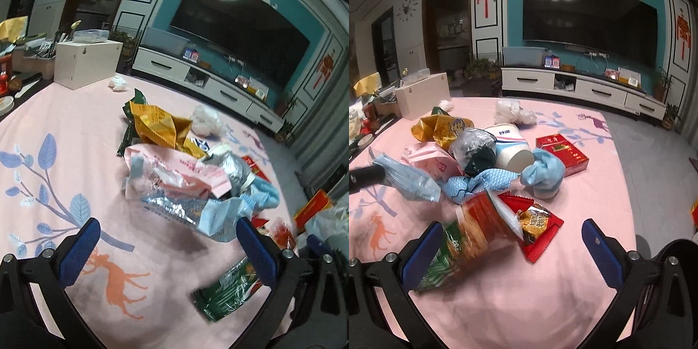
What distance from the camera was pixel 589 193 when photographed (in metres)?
0.235

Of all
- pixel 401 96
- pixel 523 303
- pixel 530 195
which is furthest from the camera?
pixel 401 96

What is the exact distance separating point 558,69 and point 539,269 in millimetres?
1829

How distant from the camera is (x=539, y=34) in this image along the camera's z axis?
1.390 m

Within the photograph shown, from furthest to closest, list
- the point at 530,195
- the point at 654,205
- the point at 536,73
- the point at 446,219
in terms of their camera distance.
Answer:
1. the point at 536,73
2. the point at 654,205
3. the point at 530,195
4. the point at 446,219

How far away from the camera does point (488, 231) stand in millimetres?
125

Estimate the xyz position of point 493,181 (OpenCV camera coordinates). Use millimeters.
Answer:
(-36, 8, 200)

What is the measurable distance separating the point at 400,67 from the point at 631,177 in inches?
145.79

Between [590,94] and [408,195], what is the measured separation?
186.7 cm

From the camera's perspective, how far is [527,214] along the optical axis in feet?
0.650

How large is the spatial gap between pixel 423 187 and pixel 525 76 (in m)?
1.803

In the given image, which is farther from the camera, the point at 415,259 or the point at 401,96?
the point at 401,96

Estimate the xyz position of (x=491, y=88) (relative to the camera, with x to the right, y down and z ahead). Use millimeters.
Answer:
(-334, -925, 1581)

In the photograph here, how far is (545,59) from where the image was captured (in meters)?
1.465

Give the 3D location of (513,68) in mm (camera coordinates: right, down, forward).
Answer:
(-93, -1175, 1546)

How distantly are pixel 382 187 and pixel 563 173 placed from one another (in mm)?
312

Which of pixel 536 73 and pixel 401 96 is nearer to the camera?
pixel 401 96

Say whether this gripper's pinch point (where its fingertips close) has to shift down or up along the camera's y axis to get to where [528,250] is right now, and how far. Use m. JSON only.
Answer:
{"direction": "down", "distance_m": 0.045}

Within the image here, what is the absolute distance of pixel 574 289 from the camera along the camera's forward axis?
0.452 ft

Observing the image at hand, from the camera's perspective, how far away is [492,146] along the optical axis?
0.675ft

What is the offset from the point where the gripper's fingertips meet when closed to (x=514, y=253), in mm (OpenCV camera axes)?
(-3, 52, 40)

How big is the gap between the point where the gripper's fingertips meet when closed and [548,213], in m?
0.079

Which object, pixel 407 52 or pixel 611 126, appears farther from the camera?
pixel 407 52

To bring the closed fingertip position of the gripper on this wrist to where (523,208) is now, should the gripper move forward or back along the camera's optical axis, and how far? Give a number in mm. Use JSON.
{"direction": "forward", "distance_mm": 56}

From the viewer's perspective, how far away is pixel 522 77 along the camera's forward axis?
5.251 feet

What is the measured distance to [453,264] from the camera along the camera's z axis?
11.8cm

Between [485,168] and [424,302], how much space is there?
0.184 metres
